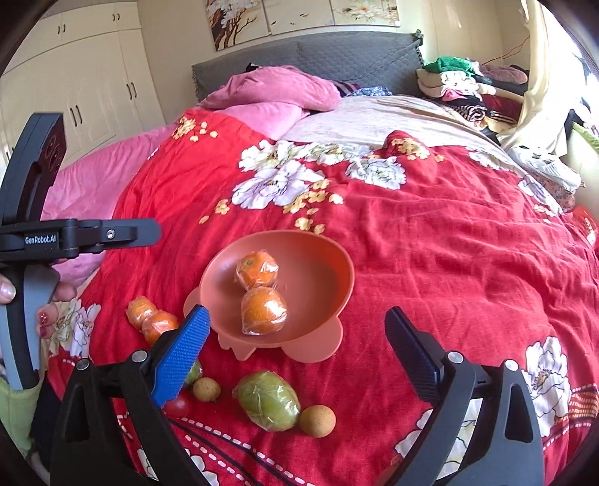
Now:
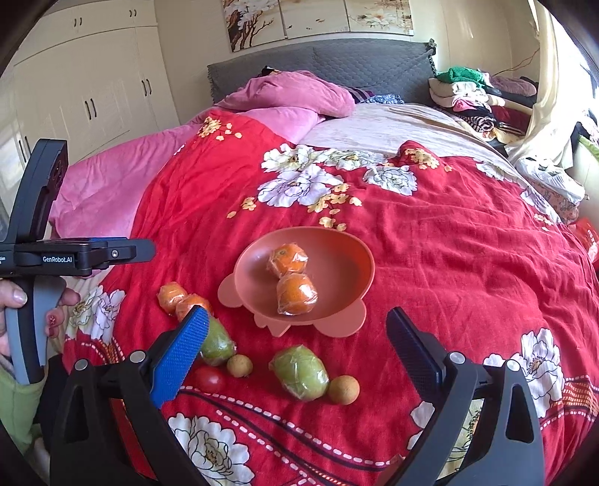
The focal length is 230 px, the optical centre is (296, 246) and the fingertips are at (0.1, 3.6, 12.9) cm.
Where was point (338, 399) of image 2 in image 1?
[311, 432]
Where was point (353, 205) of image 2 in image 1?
[332, 203]
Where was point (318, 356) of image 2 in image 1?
[288, 382]
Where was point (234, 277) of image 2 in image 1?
[200, 291]
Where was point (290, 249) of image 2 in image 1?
[258, 258]
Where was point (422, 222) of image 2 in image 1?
[411, 220]
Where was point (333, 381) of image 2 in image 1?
[304, 413]
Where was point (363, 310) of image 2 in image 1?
[339, 330]
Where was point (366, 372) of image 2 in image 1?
[343, 401]
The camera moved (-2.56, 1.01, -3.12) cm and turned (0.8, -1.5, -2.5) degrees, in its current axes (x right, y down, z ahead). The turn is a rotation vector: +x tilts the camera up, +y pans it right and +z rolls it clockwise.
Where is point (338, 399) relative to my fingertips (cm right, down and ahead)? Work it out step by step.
Match in image 1: (311, 432)
Lens distortion: too large to triangulate
Depth ≈ 14.7 cm
Right of the camera ≈ 3.3 cm
Down from the camera ≈ 11.8 cm
From the fingertips = (right, down, depth) − fingertips = (3.3, 11.8, 14.7) − (0.1, 3.6, 12.9) = (3.2, 8.2, 1.8) cm
Is that point where the fingertips would close? no
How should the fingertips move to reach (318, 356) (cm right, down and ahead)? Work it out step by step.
Match in image 1: (288, 382)
Lens distortion: too large to triangulate
Depth ≈ 18.9 cm
Right of the camera ≈ 2.0 cm
Down from the camera ≈ 9.8 cm
From the fingertips = (right, down, depth) − fingertips = (2.0, 9.8, 18.9) − (0.1, 3.6, 12.9) = (1.9, 6.2, 6.0) cm
Is that point where the fingertips would close? no
